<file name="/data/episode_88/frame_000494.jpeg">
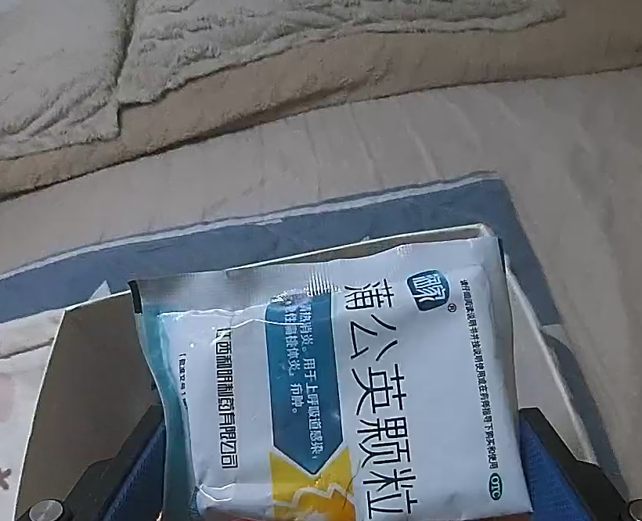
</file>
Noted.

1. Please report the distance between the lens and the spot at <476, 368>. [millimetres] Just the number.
99
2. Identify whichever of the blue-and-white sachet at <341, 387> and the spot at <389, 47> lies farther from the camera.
spot at <389, 47>
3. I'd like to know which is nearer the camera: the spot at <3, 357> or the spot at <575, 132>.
spot at <3, 357>
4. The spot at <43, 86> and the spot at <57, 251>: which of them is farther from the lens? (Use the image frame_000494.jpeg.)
spot at <43, 86>
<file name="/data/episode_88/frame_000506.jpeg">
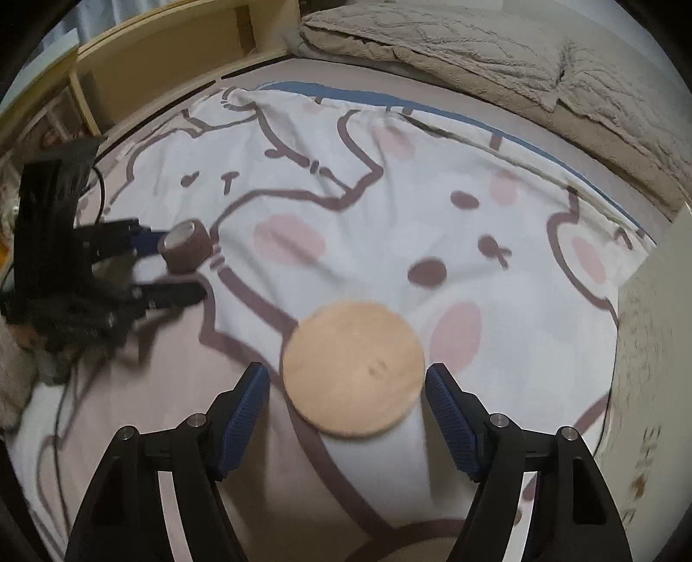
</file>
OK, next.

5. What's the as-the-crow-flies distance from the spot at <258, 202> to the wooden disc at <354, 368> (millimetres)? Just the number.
163
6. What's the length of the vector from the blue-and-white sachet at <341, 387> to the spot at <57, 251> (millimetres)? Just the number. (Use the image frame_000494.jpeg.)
542
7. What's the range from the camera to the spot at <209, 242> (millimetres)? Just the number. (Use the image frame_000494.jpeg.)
469
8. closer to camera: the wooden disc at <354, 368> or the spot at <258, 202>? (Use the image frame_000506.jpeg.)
wooden disc at <354, 368>
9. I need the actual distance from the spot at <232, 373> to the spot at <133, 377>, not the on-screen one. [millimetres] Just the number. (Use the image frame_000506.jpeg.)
79
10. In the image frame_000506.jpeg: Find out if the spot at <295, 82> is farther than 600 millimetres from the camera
No.
